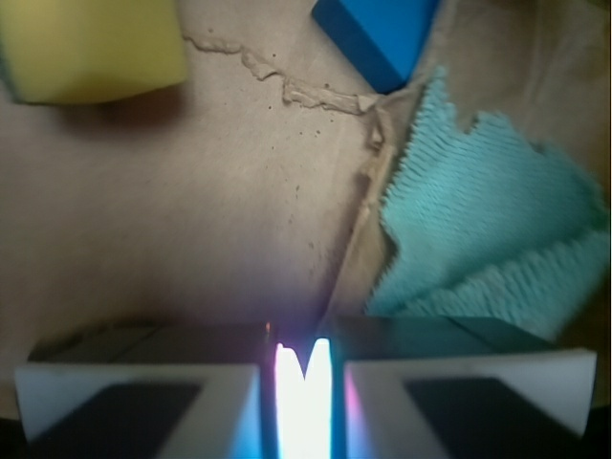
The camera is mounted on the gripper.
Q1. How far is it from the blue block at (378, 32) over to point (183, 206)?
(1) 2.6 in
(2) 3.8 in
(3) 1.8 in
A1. (1)

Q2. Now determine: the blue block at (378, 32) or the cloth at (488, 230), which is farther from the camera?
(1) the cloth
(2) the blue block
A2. (1)

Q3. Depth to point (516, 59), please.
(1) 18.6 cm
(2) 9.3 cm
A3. (2)

